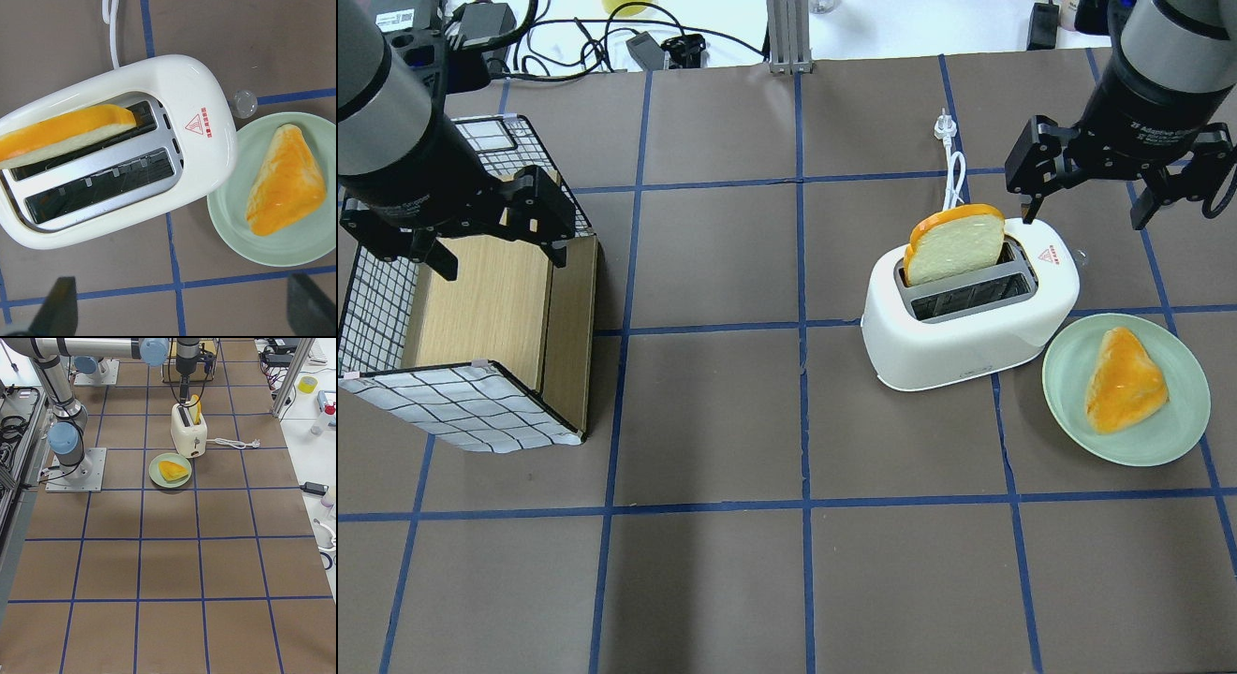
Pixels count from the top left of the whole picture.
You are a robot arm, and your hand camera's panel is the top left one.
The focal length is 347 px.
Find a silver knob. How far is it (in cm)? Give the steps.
Pixel: (243, 101)
Endpoints: (233, 94), (253, 114)
Apparent size = sqrt((253 - 233)**2 + (114 - 94)**2) = 28 px
Actual size ~ 2.5 cm
Depth = focal length * actual size / apparent size = 347 * 2.5 / 28 = 31.0 cm
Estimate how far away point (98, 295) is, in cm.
48.8
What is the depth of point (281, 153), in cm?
40.9
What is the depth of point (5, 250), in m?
0.480
